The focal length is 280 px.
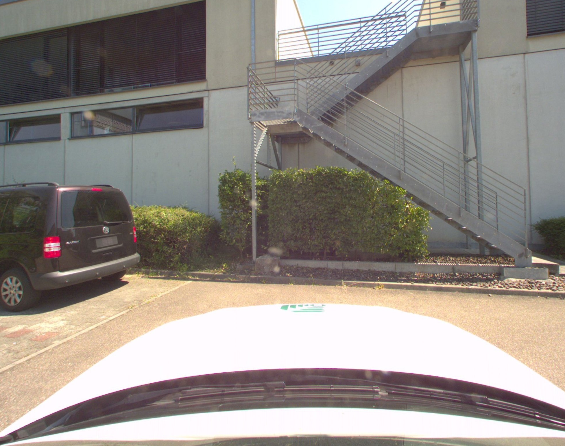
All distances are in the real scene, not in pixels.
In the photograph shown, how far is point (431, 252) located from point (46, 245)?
7.17 metres

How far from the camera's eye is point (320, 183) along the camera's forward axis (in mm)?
5518

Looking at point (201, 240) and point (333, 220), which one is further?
point (201, 240)

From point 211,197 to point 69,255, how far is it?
4.71 meters

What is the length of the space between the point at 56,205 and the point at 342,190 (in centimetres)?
471

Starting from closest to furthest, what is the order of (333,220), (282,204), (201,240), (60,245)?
(60,245), (282,204), (333,220), (201,240)

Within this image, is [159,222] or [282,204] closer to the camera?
[282,204]

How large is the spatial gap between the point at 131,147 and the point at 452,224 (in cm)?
979

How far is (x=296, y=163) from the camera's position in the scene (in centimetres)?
804

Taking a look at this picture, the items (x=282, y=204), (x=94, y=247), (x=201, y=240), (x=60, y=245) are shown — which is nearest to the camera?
(x=60, y=245)

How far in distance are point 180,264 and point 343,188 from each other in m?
3.74

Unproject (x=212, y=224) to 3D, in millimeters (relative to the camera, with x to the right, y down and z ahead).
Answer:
(-1751, 21, 7270)

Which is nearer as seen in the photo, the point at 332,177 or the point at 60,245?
the point at 60,245

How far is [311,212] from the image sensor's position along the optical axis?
222 inches

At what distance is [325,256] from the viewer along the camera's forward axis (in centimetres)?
610

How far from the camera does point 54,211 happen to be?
4346mm

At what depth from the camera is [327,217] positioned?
5.59m

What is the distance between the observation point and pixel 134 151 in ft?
31.3

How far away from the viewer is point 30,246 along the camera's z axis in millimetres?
4229

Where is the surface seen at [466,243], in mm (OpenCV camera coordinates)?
(4583, 495, 6752)

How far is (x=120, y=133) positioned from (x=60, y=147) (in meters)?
2.49

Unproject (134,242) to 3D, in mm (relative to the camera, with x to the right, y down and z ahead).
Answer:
(-2804, 341, 5619)

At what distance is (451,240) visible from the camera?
700 centimetres
